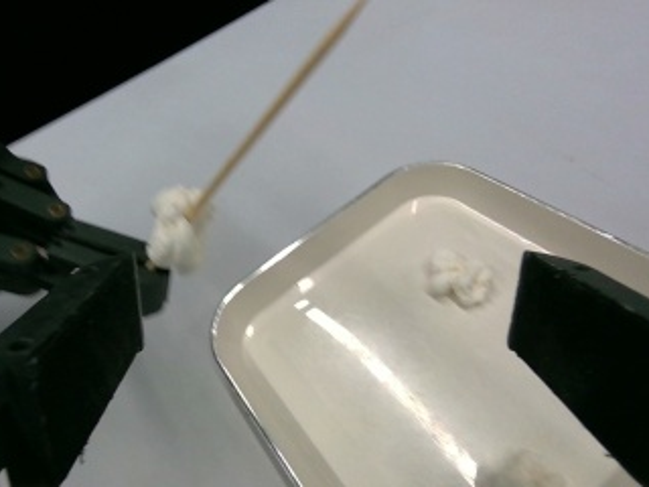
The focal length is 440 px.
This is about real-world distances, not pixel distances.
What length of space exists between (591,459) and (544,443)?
0.01 meters

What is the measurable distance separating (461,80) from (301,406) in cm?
23.8

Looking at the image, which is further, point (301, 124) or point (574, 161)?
point (301, 124)

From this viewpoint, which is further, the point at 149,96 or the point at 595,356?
the point at 149,96

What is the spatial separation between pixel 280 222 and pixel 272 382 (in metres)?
0.10

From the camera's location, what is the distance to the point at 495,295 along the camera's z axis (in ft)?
0.63

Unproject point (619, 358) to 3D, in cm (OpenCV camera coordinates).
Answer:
(4.6, 1.8, 7.3)

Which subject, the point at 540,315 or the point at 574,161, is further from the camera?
the point at 574,161

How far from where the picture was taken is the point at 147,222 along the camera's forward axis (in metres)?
0.28

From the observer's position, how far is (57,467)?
61 millimetres

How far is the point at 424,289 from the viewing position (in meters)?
0.20

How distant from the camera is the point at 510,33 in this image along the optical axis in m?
0.33

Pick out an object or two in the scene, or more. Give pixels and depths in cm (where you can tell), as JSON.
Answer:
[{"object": "loose tuft", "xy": [459, 276], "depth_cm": 18.9}, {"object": "skewered tuft", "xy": [173, 224]}]

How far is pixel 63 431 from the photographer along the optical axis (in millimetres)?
63

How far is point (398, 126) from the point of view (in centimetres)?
28.7

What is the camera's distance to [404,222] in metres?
0.23

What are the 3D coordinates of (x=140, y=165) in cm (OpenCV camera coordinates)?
(-14.2, -6.0, 32.9)

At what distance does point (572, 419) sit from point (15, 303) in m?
0.29
